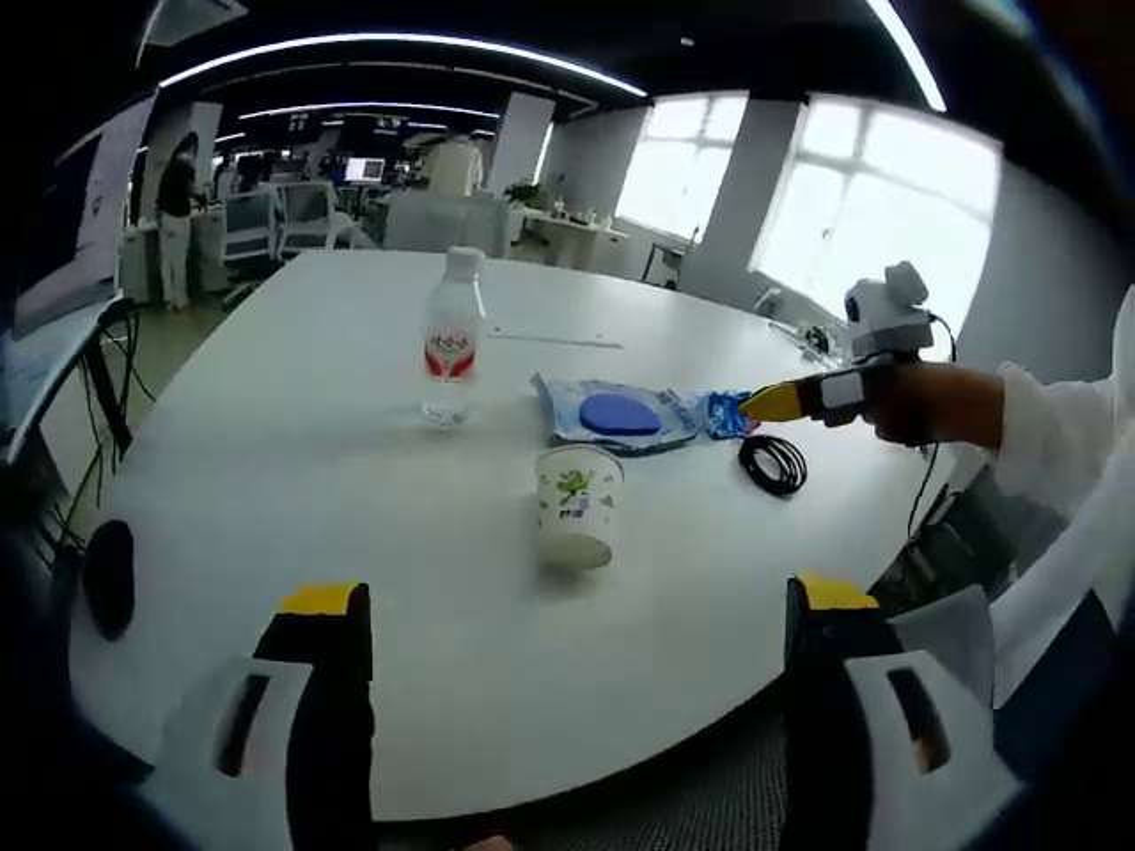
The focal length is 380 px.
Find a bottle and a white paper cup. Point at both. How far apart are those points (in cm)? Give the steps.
Bottle: at (454, 314), depth ≈ 29.7 cm
White paper cup: at (577, 477), depth ≈ 27.3 cm
Difference in the image plane ≈ 16.8 cm
Depth difference = 29.7 − 27.3 = 2.4 cm
Distance = √(difference in the image plane² + depth difference²) = √(16.8² + 2.4²) = 17.0 cm
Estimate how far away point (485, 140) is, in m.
4.84
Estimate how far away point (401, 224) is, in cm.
103.2
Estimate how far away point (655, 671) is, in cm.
21.3
